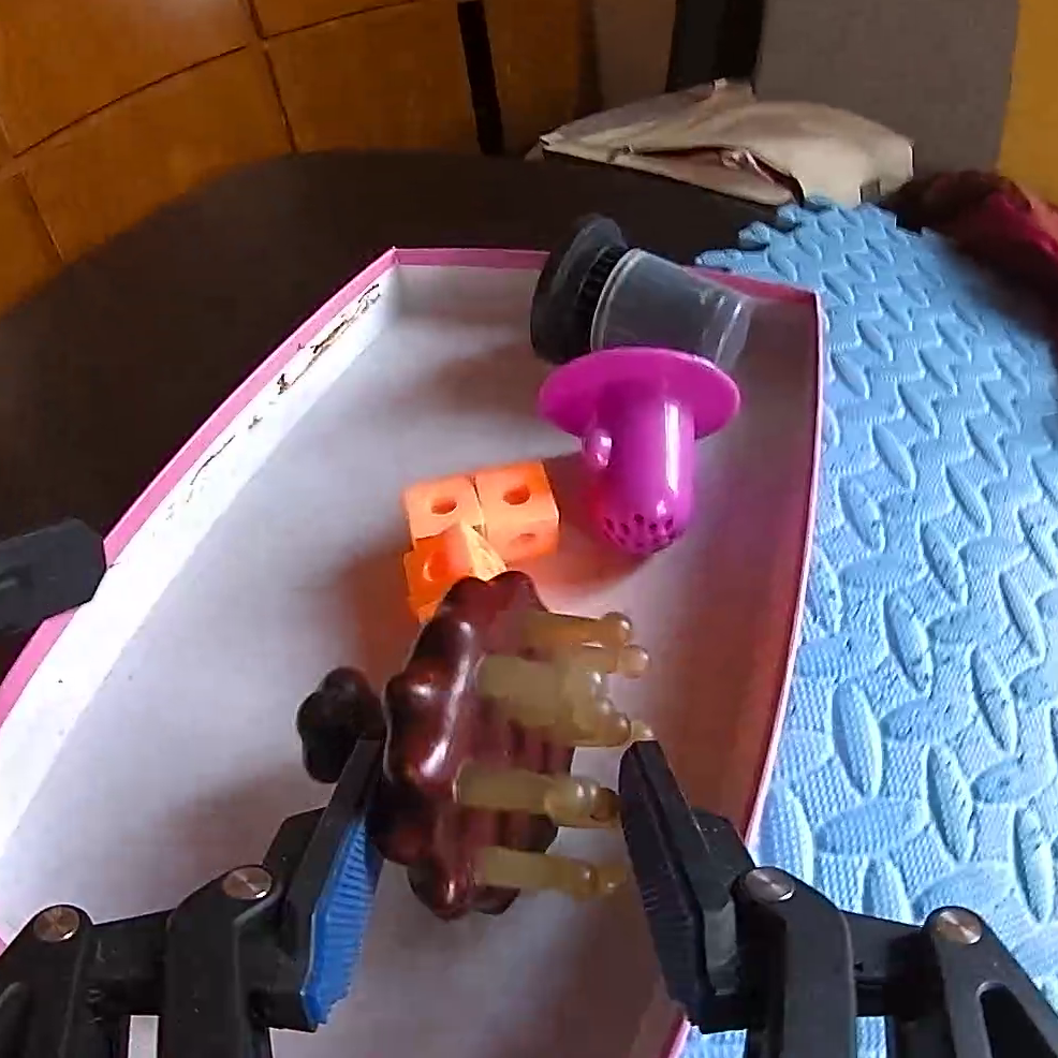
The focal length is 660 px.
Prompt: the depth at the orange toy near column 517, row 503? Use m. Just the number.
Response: 0.181

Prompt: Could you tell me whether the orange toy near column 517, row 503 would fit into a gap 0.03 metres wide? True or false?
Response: True.

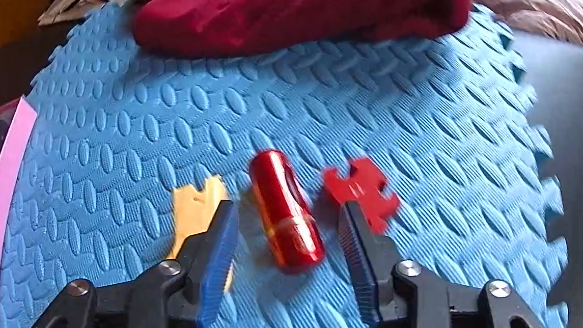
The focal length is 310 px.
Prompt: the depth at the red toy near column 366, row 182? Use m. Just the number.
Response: 0.170

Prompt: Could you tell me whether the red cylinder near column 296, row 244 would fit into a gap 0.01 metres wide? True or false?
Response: False.

